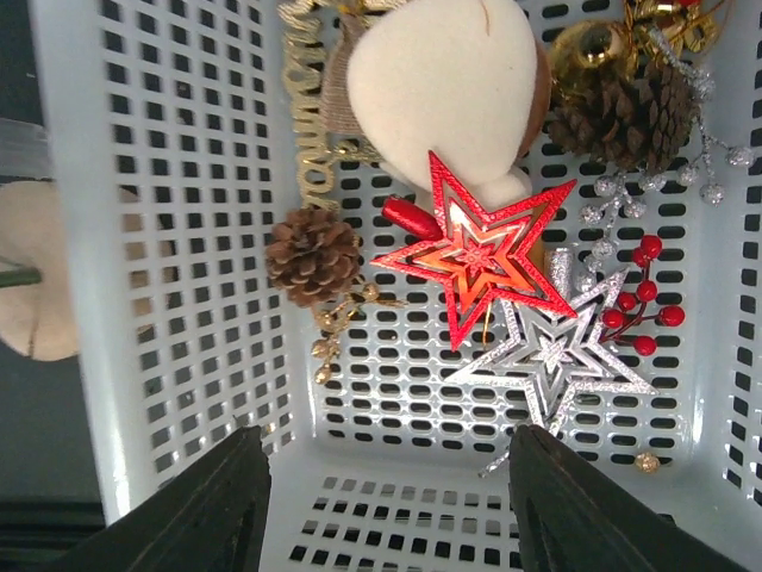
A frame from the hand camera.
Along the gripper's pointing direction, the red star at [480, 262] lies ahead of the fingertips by 11.5 cm.
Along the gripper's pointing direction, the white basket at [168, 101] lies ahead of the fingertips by 11.9 cm.
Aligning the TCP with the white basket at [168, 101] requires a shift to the left.
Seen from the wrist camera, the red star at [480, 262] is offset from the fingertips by 4.0 cm right.
